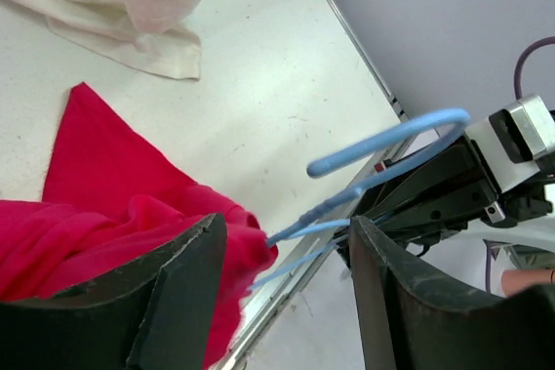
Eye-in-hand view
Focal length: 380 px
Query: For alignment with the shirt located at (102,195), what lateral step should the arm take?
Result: Maybe 0.199 metres to the left.
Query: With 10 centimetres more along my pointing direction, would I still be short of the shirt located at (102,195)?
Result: yes
